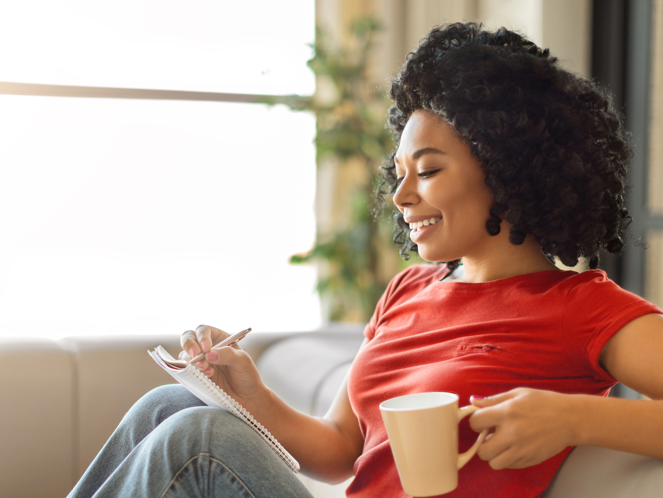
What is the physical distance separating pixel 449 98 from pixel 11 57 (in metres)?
2.75

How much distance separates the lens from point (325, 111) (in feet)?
10.6

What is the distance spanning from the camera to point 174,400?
1.13 metres

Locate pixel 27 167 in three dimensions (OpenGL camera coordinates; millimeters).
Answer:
(-1444, 386, -3206)

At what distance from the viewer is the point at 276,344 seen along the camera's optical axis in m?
1.98

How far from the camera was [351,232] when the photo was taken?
3225 mm

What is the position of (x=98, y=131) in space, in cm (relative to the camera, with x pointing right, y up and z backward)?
(-114, 58, -331)

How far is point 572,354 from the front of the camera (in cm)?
93

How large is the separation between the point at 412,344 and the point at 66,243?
2650 millimetres

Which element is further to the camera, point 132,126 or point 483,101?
point 132,126

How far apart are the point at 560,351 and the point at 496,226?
9.1 inches

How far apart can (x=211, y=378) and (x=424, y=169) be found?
495 mm

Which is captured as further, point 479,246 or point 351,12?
point 351,12

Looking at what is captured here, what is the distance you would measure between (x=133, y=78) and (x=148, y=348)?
1.99 m

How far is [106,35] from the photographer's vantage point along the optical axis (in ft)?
10.8

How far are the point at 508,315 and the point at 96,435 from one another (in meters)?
1.18

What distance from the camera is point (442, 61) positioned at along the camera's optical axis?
112 cm

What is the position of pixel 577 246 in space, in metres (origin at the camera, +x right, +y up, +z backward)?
(0.38, 0.00, -1.08)

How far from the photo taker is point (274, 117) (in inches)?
142

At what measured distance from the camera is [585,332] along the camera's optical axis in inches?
36.0
